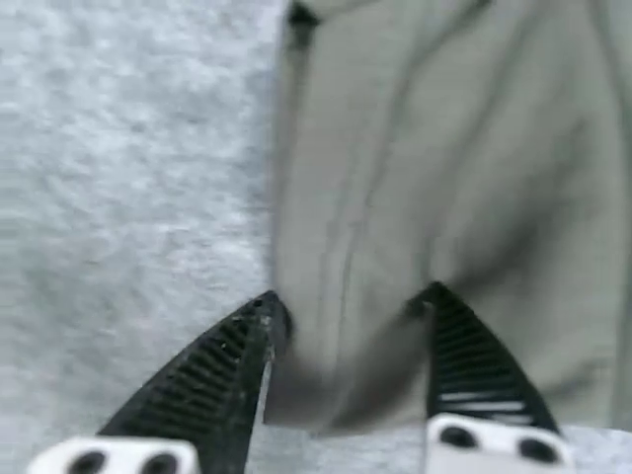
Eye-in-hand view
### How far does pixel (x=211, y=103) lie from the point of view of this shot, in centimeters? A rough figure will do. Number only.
9

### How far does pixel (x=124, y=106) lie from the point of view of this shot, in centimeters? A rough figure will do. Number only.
9

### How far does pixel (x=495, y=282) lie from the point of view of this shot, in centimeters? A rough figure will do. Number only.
12

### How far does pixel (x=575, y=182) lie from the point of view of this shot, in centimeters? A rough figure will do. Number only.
11

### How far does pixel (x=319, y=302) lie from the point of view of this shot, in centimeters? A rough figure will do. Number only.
11

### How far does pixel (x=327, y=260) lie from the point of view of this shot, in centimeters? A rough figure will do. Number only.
11

